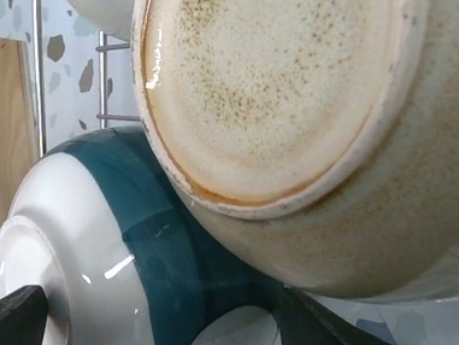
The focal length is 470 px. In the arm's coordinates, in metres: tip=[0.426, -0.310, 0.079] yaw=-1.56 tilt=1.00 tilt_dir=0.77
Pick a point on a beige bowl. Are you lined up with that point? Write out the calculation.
Beige bowl: pixel (353, 88)
Going straight down, the gripper lands at: (162, 297)
Error right in the image ≈ 0.075 m
Error up in the image ≈ 0.058 m
Image right, in the arm's axes = (cos(yaw), sin(yaw)) = (cos(-1.56), sin(-1.56)) = (0.011, -1.000)
Image up, in the arm's axes = (-sin(yaw), cos(yaw)) = (1.000, 0.011)
Move = error right × image right + error up × image up = 0.075 × (0.011, -1.000) + 0.058 × (1.000, 0.011) = (0.059, -0.074) m
New position = tip + move = (0.426, -0.310) + (0.059, -0.074) = (0.485, -0.384) m
Distance to move = √(0.059² + (-0.074)²) = 0.095 m
Lined up (within 0.02 m)? 0.095 ≥ 0.02, so no
